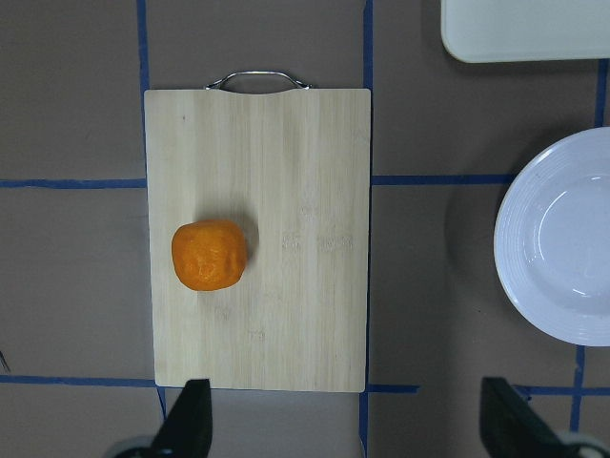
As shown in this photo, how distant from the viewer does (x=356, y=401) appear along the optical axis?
1.680ft

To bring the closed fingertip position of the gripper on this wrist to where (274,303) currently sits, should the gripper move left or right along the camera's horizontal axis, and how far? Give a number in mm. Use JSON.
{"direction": "left", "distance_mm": 49}

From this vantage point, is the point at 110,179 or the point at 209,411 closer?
the point at 209,411

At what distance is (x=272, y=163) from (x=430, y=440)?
0.37 m

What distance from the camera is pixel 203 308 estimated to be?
19.52 inches

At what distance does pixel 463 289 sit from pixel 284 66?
31.2 cm

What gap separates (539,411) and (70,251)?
57.0 cm

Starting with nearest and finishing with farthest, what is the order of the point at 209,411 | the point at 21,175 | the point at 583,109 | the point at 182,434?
the point at 182,434 < the point at 209,411 < the point at 583,109 < the point at 21,175

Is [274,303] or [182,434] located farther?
[274,303]

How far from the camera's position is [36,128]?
49.6 cm

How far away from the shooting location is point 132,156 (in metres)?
0.49

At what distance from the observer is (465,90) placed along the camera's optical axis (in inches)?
18.28

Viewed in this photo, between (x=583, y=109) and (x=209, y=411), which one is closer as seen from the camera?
(x=209, y=411)

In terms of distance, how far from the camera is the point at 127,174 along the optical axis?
49.6 cm

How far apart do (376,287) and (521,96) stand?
254 millimetres

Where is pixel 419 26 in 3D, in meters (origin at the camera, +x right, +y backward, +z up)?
(0.117, -0.459, 0.212)

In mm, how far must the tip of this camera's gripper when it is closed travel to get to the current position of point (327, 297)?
327

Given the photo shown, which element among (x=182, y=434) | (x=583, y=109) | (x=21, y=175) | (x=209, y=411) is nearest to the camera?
(x=182, y=434)

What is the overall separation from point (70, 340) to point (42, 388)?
0.07 m

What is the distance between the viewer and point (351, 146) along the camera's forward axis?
0.47m

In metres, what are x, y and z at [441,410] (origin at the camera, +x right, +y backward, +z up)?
(0.154, -0.508, -0.207)

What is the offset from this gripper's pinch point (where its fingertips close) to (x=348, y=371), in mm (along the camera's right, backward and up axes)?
(34, -339, -102)

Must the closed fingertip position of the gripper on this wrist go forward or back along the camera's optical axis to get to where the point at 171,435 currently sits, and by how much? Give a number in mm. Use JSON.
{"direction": "back", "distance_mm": 47}

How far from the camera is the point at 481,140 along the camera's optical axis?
0.47m

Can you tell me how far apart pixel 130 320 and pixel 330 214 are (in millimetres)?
266

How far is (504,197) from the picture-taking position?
17.59 inches

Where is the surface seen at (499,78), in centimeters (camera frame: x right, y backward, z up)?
(20.1, -46.1, 15.9)
